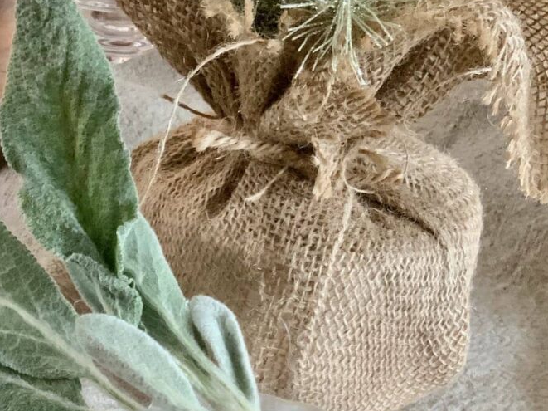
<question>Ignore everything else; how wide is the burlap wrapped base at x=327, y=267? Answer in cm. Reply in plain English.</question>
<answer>11.3 cm</answer>
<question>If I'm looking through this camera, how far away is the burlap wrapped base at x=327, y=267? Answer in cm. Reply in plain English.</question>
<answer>The burlap wrapped base at x=327, y=267 sits about 41.7 cm away.</answer>
